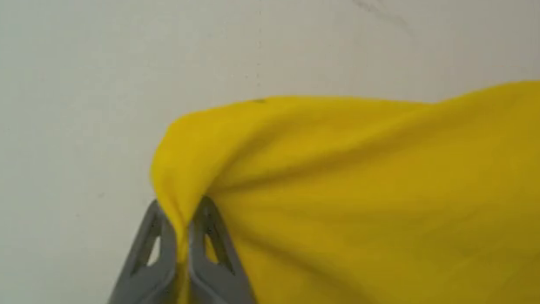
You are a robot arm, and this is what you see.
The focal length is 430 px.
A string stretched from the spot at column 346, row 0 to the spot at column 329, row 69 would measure 0.030 m.
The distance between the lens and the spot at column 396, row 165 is 0.171 m.
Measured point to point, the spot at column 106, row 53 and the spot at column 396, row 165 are 0.126 m apart.
